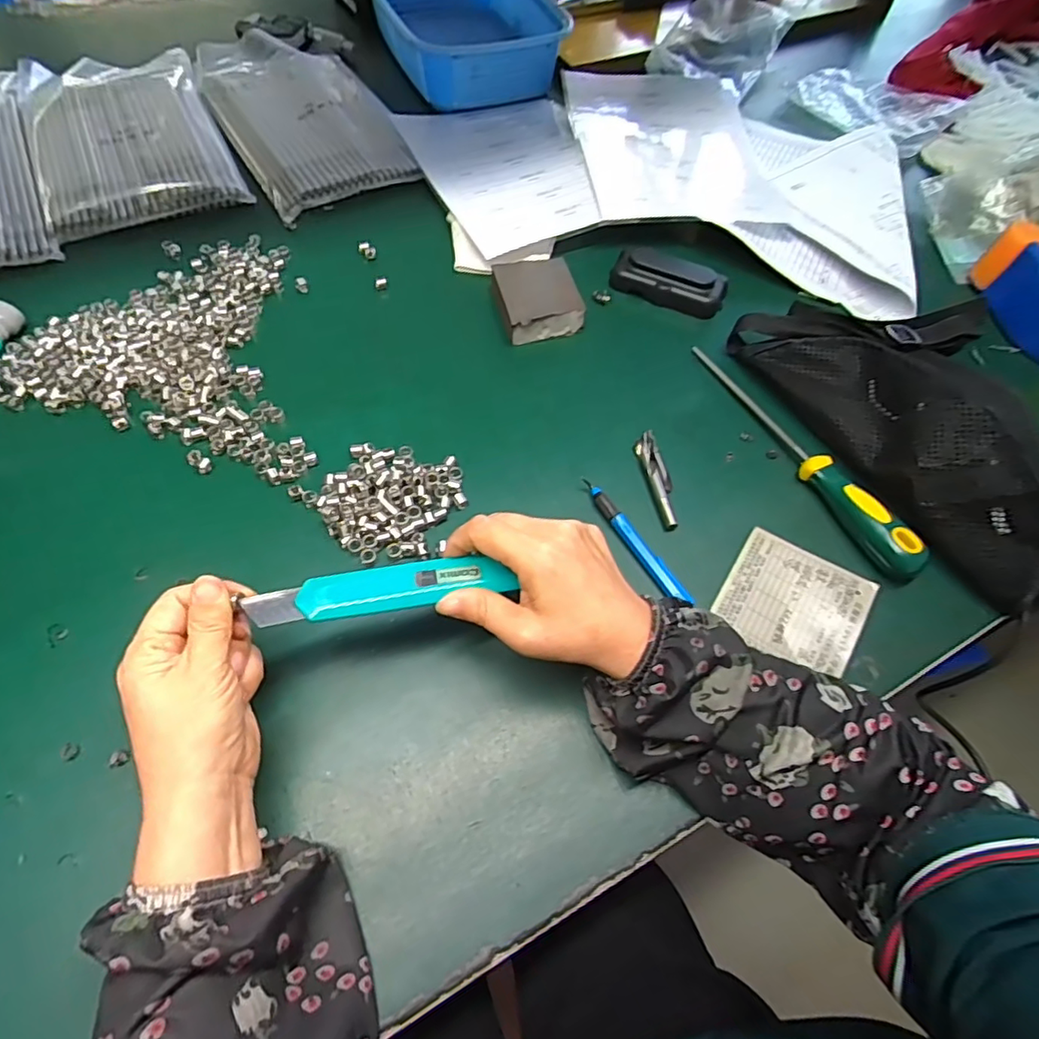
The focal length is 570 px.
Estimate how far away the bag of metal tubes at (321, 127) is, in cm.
65.2
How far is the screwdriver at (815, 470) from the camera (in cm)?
44.0
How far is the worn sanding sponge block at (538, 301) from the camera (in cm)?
51.2
